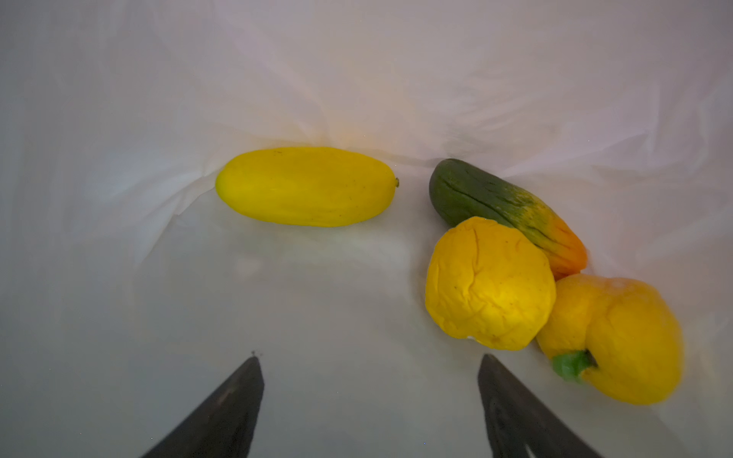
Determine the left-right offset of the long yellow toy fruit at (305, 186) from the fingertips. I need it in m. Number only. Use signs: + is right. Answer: -0.040
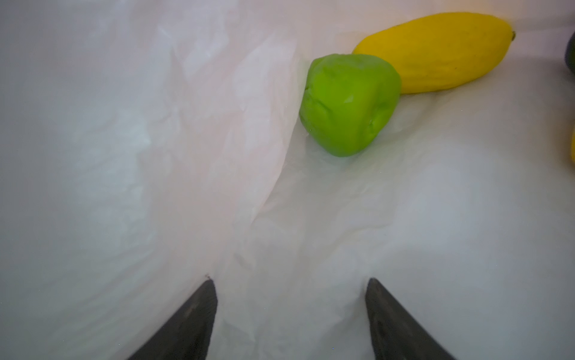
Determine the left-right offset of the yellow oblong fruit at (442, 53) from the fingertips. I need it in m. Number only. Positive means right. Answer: +0.120
